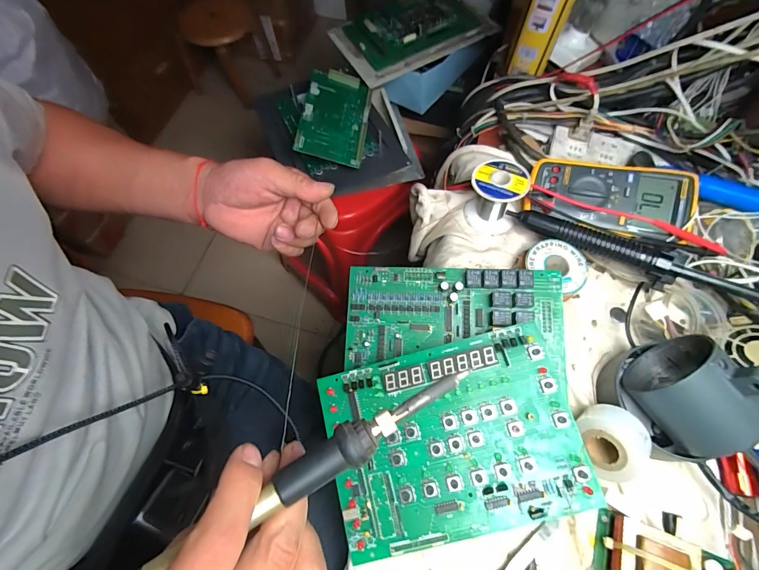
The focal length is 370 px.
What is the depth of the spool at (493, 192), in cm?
45.2
